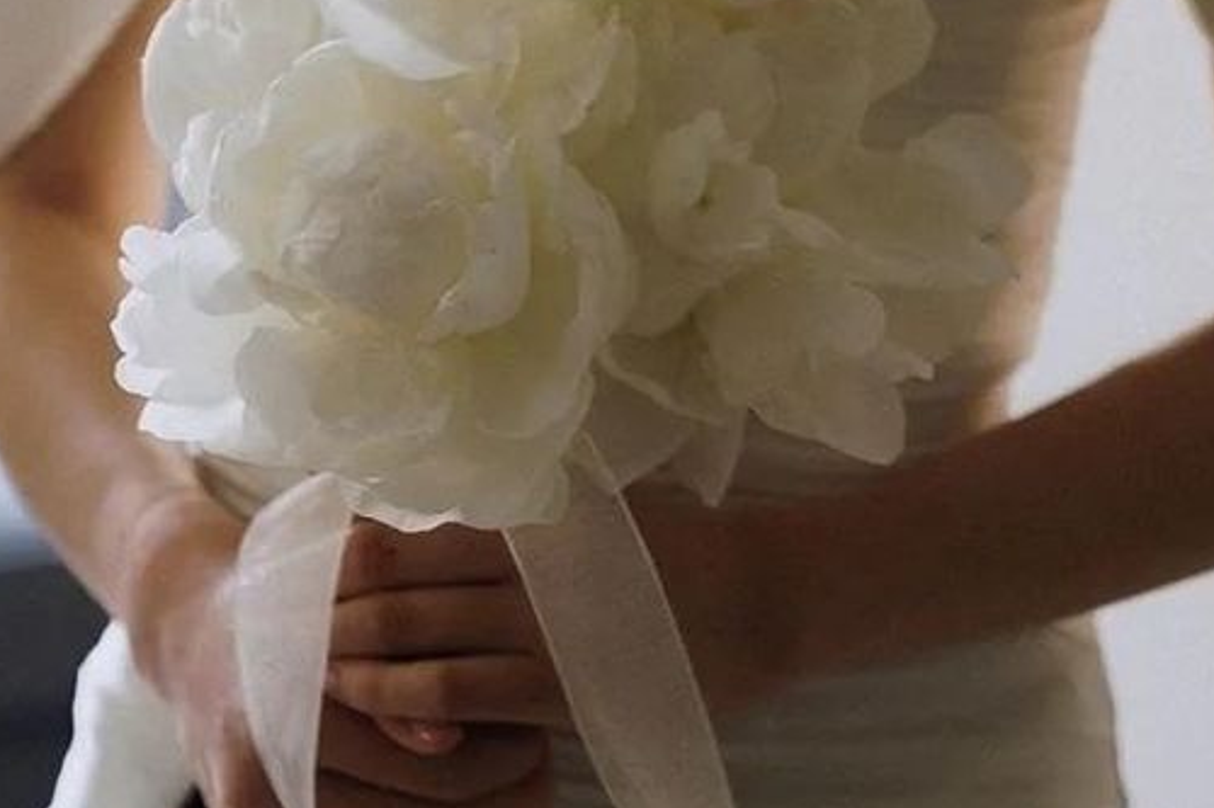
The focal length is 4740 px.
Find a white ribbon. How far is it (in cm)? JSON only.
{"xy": [583, 651], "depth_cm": 118.8}
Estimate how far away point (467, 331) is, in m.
1.08
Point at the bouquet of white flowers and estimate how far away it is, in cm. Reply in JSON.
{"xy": [540, 66], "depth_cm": 108.8}
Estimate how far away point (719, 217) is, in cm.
108.7
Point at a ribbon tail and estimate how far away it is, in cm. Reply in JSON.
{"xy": [297, 709], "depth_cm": 122.9}
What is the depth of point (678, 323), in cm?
111.7
